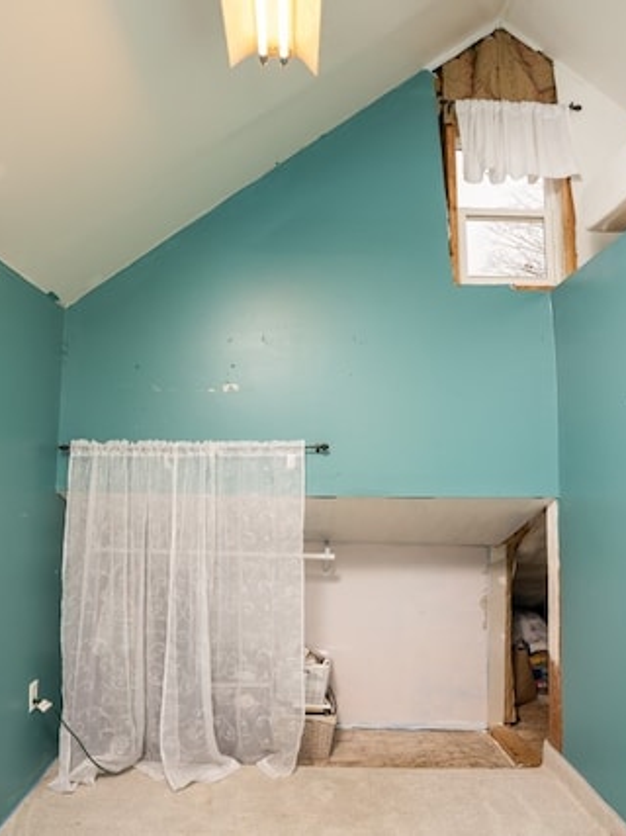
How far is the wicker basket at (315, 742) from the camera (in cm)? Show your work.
Endpoints: (321, 715), (312, 764)
Actual span ≈ 22.4 cm
Span in the image = √((321 - 312)² + (764 - 715)²) = 50 px
Focal length ≈ 520 px
Distance from the camera = focal length × actual span / span in the image = 520 × 22.4 / 50 = 233.0 cm
